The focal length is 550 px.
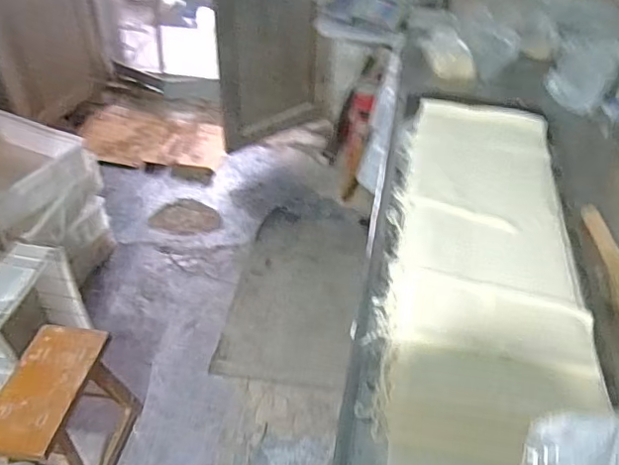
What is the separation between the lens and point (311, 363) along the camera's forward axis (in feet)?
5.199

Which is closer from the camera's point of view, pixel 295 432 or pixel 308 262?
pixel 295 432

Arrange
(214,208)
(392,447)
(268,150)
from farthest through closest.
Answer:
(268,150) > (214,208) > (392,447)

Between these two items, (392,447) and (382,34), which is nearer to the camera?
(392,447)

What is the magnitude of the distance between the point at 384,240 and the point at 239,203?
124.9 cm

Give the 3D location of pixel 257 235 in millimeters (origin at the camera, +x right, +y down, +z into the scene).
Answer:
(-180, 11, 1971)

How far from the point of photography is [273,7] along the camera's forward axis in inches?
77.95

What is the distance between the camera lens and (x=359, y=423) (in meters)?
0.691

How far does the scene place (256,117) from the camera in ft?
7.092

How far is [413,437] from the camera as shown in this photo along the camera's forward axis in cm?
63.2

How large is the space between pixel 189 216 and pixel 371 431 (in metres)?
1.496

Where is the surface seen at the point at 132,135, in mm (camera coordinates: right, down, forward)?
(-742, -407, 2390)

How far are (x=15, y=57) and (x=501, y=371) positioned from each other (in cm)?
203.9

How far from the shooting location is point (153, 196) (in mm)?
2118

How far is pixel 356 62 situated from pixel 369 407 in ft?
5.433

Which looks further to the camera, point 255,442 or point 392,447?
point 255,442

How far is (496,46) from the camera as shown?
1383mm

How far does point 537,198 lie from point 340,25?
1.112 meters

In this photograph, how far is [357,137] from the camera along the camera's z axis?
2.174m

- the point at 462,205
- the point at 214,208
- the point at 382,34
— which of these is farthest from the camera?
the point at 214,208

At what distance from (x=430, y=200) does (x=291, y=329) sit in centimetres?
85.1

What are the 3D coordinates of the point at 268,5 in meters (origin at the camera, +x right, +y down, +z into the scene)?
(-0.140, -0.793, 1.962)

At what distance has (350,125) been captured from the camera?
2179mm
